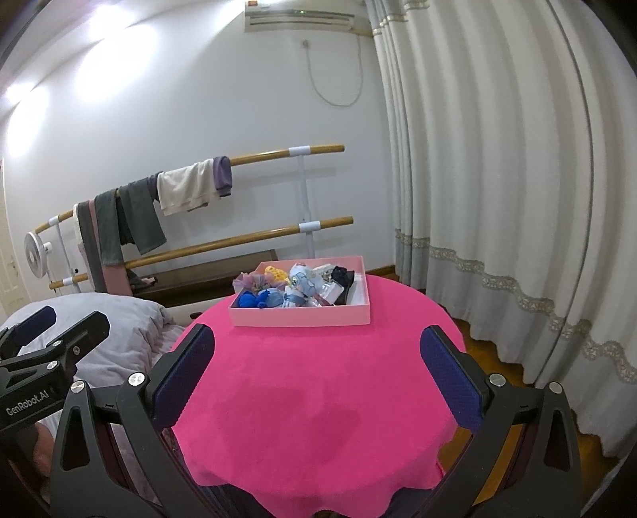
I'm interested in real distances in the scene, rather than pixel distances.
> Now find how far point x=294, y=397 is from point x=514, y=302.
Approx. 1.164 m
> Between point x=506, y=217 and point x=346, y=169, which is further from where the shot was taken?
Point x=346, y=169
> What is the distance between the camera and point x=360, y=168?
Approx. 1.835 m
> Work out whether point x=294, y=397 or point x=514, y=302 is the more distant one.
Point x=514, y=302
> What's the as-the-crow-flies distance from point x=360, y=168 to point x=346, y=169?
Approx. 0.114 m
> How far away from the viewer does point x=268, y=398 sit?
Approx. 0.317 m
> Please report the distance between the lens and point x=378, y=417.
Approx. 0.269 m
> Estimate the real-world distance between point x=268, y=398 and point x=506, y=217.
Approx. 1.183 m
